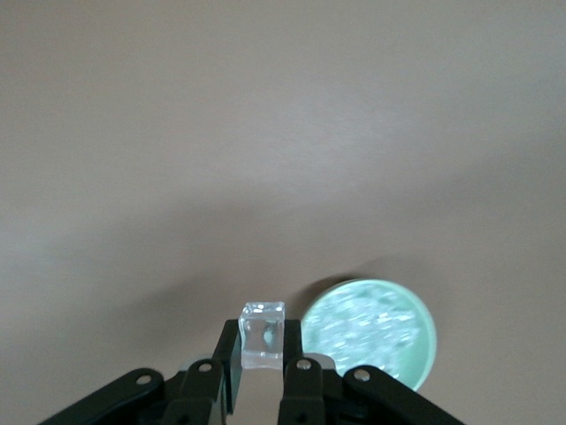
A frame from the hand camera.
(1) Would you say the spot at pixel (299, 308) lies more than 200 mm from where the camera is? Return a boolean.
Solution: True
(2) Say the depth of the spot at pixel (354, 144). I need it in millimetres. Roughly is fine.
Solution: 362 mm.
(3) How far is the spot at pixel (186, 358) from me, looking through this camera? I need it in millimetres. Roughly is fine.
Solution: 368 mm.
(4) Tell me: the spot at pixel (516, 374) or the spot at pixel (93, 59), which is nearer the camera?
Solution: The spot at pixel (93, 59).
